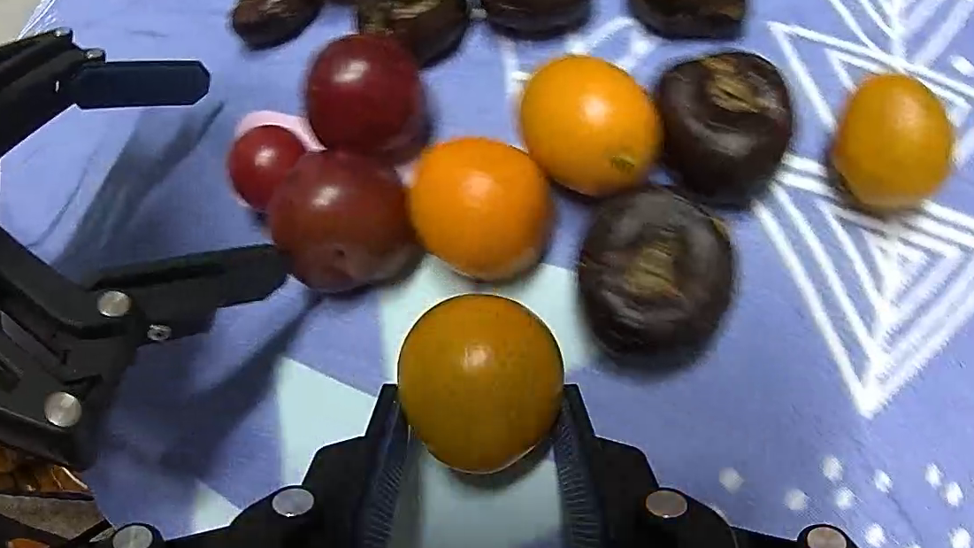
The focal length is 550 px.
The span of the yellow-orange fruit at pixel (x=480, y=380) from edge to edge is 3.5 centimetres.
